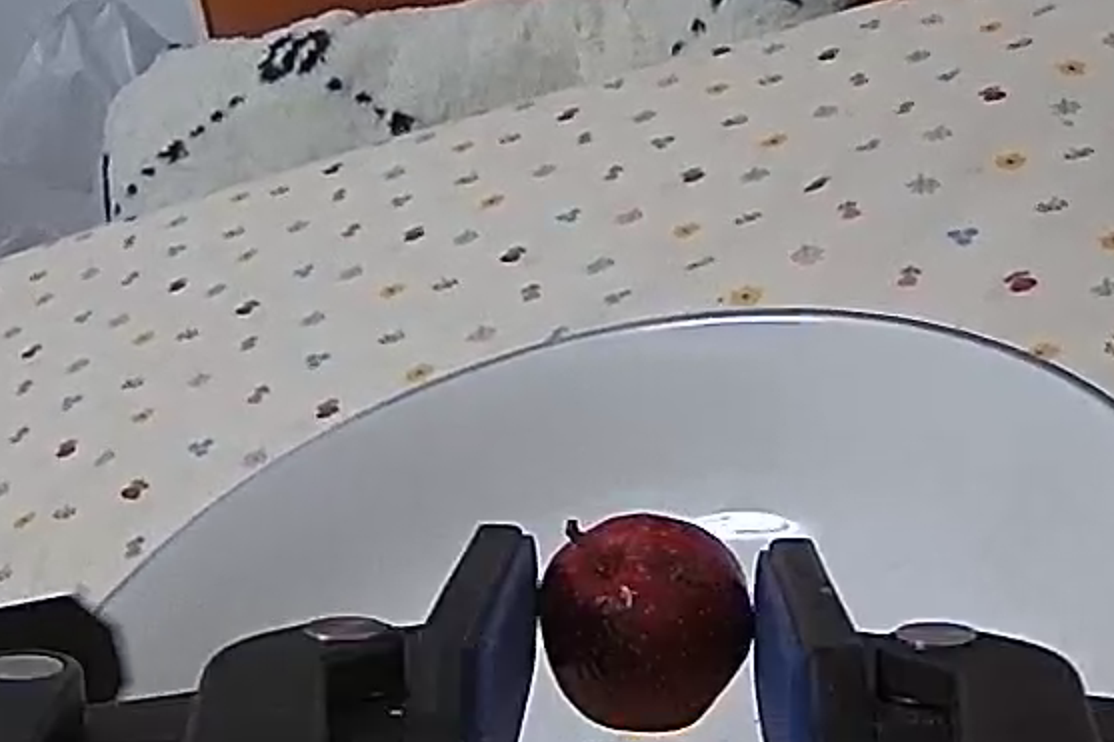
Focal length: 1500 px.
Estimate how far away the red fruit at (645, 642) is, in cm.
14.0
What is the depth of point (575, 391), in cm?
28.8
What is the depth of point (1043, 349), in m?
0.309
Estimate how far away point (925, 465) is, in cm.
25.0
